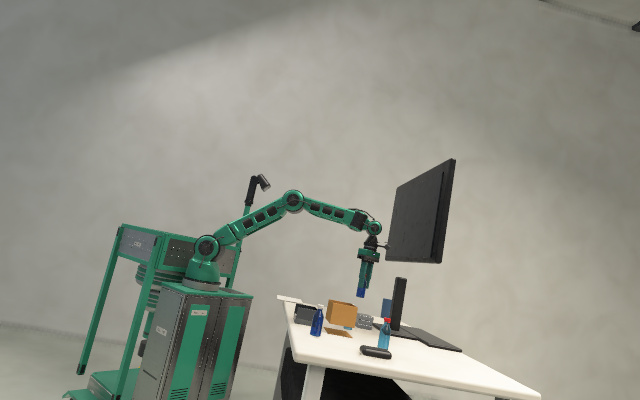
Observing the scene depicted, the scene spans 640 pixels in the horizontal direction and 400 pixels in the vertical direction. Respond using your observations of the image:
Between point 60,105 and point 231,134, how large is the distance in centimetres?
154.8

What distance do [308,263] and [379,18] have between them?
103.60 inches

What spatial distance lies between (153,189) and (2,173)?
127.5 cm

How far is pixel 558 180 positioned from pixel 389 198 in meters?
1.833

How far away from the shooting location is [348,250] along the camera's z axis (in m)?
3.616

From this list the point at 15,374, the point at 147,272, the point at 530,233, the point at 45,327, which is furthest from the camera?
the point at 530,233

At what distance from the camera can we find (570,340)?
3.756 meters

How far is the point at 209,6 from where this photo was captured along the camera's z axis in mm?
3793

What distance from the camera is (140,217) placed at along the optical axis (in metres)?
3.431

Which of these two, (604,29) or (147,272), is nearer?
(147,272)

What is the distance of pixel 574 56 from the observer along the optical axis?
422.6cm

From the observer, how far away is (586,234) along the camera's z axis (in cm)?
393.8

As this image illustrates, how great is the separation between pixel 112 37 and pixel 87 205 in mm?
1612

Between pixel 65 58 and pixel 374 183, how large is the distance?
10.240 ft

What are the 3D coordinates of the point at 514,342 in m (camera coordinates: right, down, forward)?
(1.873, 1.372, 3.685)

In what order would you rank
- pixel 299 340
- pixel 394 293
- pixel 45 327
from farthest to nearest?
pixel 45 327
pixel 394 293
pixel 299 340

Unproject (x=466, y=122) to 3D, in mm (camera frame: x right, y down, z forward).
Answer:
(1514, -801, 3953)

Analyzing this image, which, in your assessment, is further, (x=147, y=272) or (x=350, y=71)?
(x=350, y=71)

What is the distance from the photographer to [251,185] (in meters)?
2.193

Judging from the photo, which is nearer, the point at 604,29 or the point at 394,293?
the point at 394,293

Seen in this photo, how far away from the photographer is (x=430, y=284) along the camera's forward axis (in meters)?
3.665

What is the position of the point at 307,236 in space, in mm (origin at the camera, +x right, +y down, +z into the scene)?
(-117, 342, 3588)

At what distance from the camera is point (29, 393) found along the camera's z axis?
210.2cm
